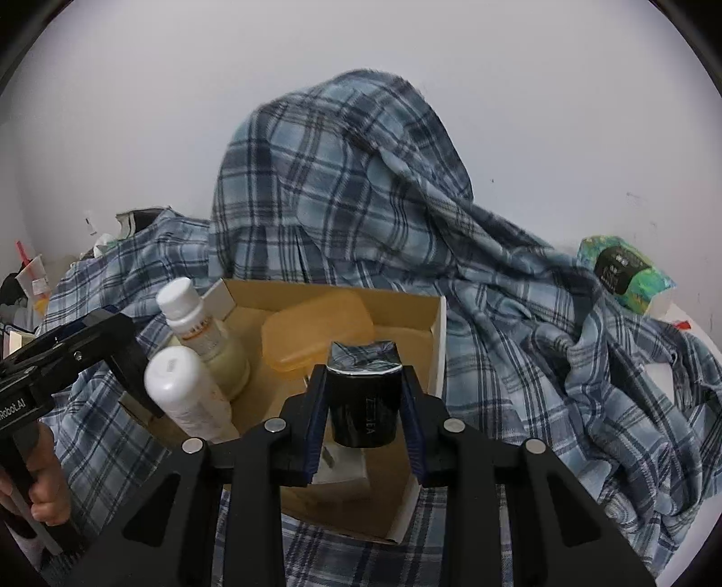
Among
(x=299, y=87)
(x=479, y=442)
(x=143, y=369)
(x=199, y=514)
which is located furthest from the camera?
(x=299, y=87)

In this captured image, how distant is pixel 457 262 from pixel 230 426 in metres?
0.238

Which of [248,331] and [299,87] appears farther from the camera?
[299,87]

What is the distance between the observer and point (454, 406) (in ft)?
0.618

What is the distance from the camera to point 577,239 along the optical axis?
0.329m

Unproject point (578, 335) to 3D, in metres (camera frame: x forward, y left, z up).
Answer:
(0.168, -0.173, -0.027)

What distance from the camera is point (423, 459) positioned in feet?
0.220

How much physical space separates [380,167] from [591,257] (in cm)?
28.7

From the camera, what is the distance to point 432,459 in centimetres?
6.6

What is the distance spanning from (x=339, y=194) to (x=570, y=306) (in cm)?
22.3

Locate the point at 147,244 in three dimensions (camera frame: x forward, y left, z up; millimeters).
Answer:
(339, 339, 92)

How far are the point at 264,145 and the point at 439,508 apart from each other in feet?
1.036

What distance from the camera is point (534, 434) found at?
15.1cm

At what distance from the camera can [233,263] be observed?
284 millimetres

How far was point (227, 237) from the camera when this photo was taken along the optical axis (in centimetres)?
26.4

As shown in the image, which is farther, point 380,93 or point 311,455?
point 380,93

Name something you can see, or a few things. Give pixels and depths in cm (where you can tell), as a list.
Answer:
- green packet (625, 271)
- plaid cloth (519, 316): 21.5 cm
- cup (34, 276)
- black jar (363, 402): 11.0 cm
- orange plastic case (316, 334)
- cardboard box (334, 289): 25.0 cm

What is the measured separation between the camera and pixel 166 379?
11.8 cm
